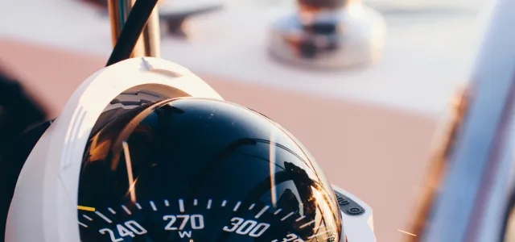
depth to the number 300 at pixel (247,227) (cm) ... 34.9
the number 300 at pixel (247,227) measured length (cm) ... 1.8
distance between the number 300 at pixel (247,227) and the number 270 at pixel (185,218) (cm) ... 2.7
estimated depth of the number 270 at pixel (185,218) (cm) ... 34.3
